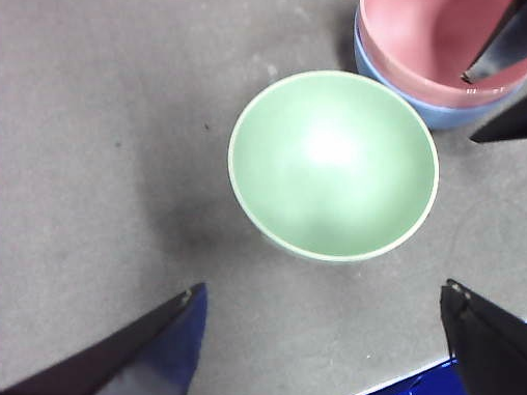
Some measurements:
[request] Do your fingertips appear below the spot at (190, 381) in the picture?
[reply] No.
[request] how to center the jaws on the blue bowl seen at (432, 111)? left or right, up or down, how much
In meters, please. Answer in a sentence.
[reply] Getting the TCP in line with the blue bowl seen at (432, 111) takes 0.082 m right and 0.010 m up.
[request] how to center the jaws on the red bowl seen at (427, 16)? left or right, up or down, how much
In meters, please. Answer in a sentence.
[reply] Getting the TCP in line with the red bowl seen at (427, 16) takes 0.095 m right and 0.080 m up.
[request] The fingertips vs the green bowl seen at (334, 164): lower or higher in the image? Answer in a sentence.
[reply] The fingertips are lower in the image.
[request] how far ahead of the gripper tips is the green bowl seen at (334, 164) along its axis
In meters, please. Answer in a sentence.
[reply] The remaining forward travel before the fingers are even with the green bowl seen at (334, 164) is 0.268 m.
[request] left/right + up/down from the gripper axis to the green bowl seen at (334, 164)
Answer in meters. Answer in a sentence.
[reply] The sideways and vertical offset from the gripper's axis to the green bowl seen at (334, 164) is 0.008 m right and 0.038 m down.
